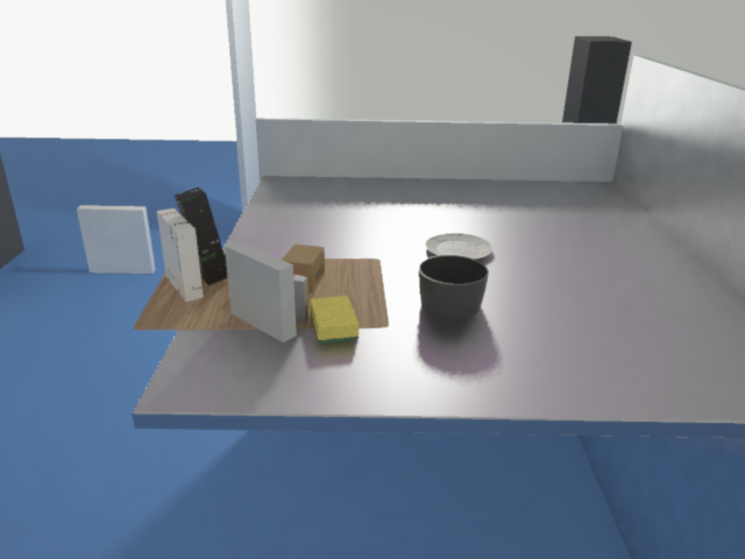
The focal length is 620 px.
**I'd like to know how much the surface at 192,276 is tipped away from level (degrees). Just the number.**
90

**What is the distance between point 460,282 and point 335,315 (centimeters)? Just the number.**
26.9

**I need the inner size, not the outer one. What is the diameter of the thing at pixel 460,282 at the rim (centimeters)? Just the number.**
11.7

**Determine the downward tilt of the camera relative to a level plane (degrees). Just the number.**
26

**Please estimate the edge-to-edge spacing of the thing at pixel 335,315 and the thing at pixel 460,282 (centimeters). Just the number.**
12.7

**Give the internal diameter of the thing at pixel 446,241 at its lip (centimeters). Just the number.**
13.9

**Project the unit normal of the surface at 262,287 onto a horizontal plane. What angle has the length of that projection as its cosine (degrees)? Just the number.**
0

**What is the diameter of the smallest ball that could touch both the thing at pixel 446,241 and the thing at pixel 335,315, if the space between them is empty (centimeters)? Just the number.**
28.5

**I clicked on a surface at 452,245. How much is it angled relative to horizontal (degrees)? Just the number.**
2

